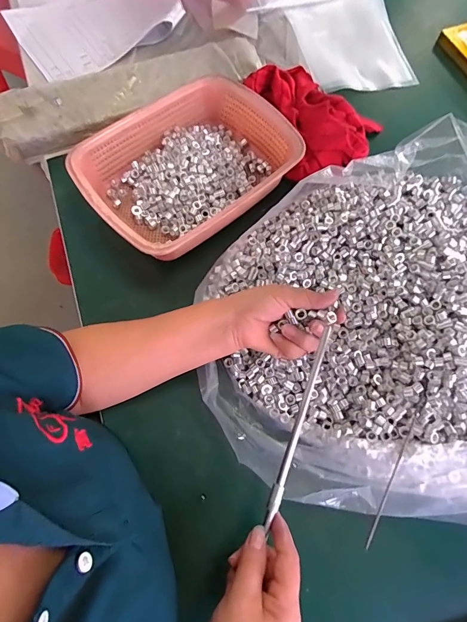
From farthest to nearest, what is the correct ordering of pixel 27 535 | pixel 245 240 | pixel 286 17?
pixel 286 17, pixel 245 240, pixel 27 535

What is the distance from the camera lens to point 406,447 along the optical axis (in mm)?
391

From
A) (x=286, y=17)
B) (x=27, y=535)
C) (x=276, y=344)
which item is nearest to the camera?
(x=27, y=535)

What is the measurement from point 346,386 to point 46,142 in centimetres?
56.1

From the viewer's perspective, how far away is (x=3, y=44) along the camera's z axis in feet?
3.345

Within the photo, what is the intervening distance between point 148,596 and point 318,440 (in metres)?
0.227

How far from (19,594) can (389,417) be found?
361 mm

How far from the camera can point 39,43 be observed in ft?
2.174

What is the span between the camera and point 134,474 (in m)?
0.337

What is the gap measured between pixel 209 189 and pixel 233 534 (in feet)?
1.473

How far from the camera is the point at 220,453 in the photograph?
0.431 m

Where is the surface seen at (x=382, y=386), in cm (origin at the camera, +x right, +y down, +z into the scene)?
(17.6, 8.9, 42.5)

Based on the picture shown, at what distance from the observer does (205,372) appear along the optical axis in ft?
1.390

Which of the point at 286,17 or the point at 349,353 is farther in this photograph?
the point at 286,17

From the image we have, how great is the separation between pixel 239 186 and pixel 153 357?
0.297m

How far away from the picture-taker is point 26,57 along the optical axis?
0.657 m

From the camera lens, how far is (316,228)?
1.602 ft

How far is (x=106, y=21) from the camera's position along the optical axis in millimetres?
690

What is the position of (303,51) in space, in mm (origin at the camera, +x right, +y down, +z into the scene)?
(146, -539, 749)

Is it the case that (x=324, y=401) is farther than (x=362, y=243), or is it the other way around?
(x=362, y=243)

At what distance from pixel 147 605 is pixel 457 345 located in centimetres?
39.2

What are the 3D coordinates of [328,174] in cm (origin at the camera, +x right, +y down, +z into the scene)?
(12.2, -17.6, 46.4)

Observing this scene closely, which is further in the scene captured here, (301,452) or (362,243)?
(362,243)
